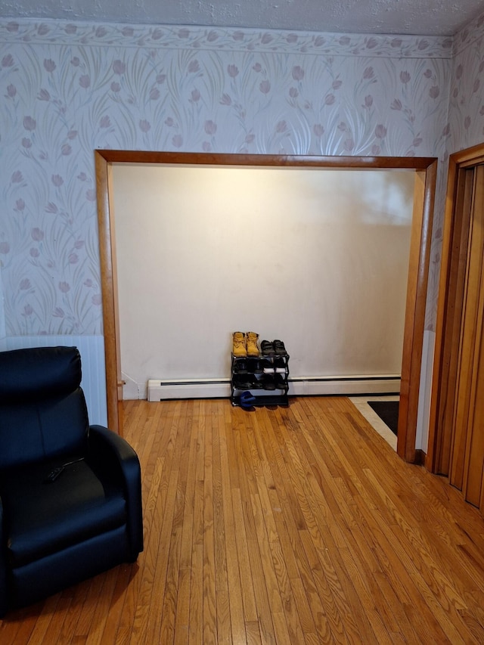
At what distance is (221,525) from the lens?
7.87ft

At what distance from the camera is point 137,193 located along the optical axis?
3848 mm

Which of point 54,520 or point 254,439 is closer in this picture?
point 54,520

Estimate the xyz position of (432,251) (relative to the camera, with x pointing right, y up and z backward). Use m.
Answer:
(1.18, 0.44, -2.82)

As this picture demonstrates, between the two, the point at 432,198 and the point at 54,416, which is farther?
the point at 432,198

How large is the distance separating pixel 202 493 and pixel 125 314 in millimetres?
1891

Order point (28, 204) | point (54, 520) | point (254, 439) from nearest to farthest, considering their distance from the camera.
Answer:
1. point (54, 520)
2. point (28, 204)
3. point (254, 439)

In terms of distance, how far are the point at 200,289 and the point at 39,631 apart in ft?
9.08

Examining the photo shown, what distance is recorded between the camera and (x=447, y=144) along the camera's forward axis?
8.96 ft

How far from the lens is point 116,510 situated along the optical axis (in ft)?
6.33

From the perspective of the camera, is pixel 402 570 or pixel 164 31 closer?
pixel 402 570

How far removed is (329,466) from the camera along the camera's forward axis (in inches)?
119

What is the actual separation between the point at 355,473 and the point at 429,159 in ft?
6.58

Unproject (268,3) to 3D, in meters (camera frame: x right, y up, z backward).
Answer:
(0.13, 1.60, -2.27)

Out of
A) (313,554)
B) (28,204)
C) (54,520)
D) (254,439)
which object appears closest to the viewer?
(54,520)

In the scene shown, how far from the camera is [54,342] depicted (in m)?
2.71

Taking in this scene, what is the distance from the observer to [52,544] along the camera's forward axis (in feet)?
5.81

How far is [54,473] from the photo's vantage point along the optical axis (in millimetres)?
2061

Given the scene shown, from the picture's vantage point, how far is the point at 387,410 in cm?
391

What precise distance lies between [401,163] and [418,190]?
22 centimetres

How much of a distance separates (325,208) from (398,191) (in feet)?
2.28

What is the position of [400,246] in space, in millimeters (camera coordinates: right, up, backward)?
(1457, 696, -4180)

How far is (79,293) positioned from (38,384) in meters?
0.65
